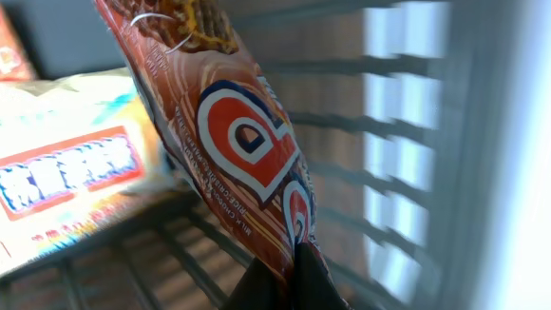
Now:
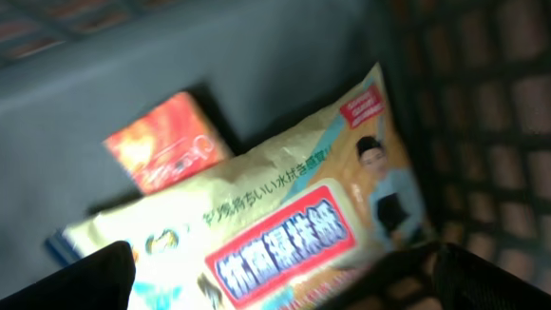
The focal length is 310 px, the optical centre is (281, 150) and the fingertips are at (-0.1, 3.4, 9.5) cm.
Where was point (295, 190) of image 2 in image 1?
[95, 122]
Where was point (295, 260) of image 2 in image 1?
[86, 181]
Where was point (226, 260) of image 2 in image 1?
[9, 170]
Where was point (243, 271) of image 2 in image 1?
[28, 183]
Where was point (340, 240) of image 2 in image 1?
[131, 170]
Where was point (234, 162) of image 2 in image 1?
[39, 83]
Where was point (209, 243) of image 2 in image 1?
out of view
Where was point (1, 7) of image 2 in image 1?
out of view
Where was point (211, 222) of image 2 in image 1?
[2, 127]
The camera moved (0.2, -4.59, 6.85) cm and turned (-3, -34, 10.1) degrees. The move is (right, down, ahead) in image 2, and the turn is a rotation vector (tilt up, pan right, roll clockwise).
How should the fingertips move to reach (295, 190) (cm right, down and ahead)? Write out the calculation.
Same point in image 1: (95, 122)
Lens distortion: small
Without the rotation = (95, 122) rotated by (3, 34, -10.1) degrees = (293, 124)
Disparity in y = 124 - 190 = -66 px
Pixels from centre = 124 - 150 = -26 px
Depth = (focal length * move down - pixels from centre * move ahead) / disparity = (310 * (-4.59) - (-26) * 6.85) / (-66) = (-1422.9 - (-178.1)) / (-66) = -1244.8 / (-66) = 18.9 cm
Right of the camera = (x - centre x) * depth / focal length = (295 - 281) * 18.9 / 310 = 0.9 cm
Down from the camera = (y - centre y) * depth / focal length = (190 - 150) * 18.9 / 310 = 2.4 cm
From the fingertips = (right, down, depth) - fingertips = (0.9, 2.4, 18.9) - (-0.1, 3.4, 9.5) = (1.0, -1.0, 9.4) cm
Is that point where the fingertips would close? no
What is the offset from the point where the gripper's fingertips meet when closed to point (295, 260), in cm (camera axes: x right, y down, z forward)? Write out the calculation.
Same point in image 1: (86, 181)
Lens distortion: small
Without the rotation = (86, 181) rotated by (3, 34, -10.1) degrees = (296, 174)
Disparity in y = 174 - 260 = -86 px
Pixels from centre = 174 - 150 = 24 px
Depth = (focal length * move down - pixels from centre * move ahead) / disparity = (310 * (-4.59) - 24 * 6.85) / (-86) = (-1422.9 - 164.4) / (-86) = -1587.3 / (-86) = 18.5 cm
Right of the camera = (x - centre x) * depth / focal length = (295 - 281) * 18.5 / 310 = 0.8 cm
Down from the camera = (y - centre y) * depth / focal length = (260 - 150) * 18.5 / 310 = 6.6 cm
From the fingertips = (right, down, depth) - fingertips = (0.8, 6.6, 18.5) - (-0.1, 3.4, 9.5) = (0.9, 3.2, 9.0) cm
Is that point where the fingertips would close? no
